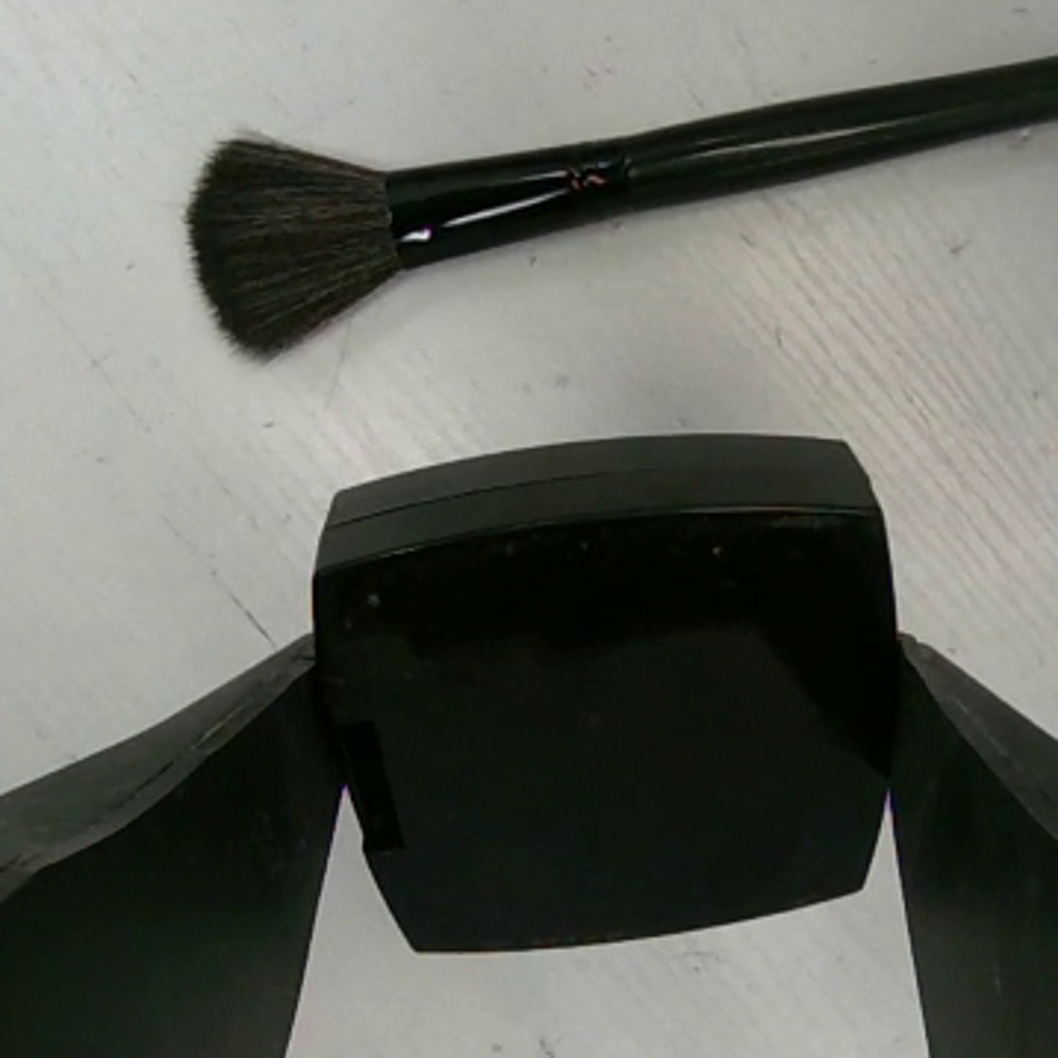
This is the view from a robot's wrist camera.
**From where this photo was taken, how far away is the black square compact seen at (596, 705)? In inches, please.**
5.3 in

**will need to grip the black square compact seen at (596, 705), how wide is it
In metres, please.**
0.068 m

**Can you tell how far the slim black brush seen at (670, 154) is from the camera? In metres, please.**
0.210 m

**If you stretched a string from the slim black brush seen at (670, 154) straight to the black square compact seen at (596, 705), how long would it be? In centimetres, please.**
11.7 cm

